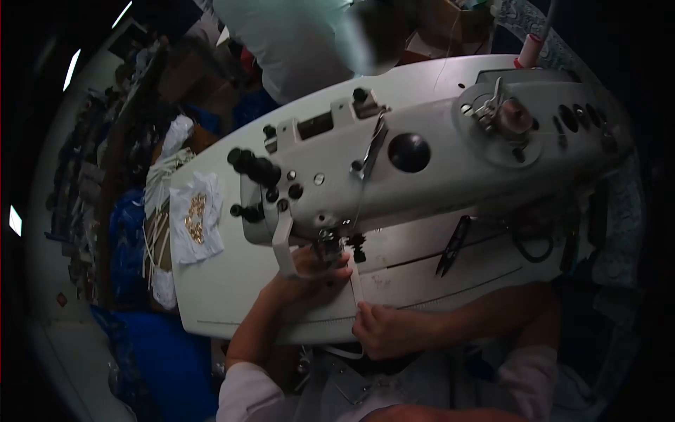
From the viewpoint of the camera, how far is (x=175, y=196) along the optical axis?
464 millimetres

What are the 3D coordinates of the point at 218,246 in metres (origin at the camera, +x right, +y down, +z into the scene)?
(-0.276, 0.080, 0.445)

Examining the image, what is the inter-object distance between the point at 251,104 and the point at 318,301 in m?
1.322

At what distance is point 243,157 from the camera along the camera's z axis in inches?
5.00

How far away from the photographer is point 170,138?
82.4cm

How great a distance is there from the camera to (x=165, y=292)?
659mm

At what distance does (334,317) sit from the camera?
13.52 inches

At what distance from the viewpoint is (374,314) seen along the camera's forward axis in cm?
27.7

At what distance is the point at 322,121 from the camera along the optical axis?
0.565ft

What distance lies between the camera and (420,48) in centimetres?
87.1

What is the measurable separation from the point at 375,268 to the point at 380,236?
0.180ft

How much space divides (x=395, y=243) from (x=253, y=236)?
9.43 inches

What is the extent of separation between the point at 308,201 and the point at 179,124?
45.30 inches

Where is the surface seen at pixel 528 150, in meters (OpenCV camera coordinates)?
(0.138, -0.044, 0.104)

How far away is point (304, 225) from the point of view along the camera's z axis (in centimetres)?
15.3

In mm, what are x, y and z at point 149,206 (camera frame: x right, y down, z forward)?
(-1051, -32, 867)
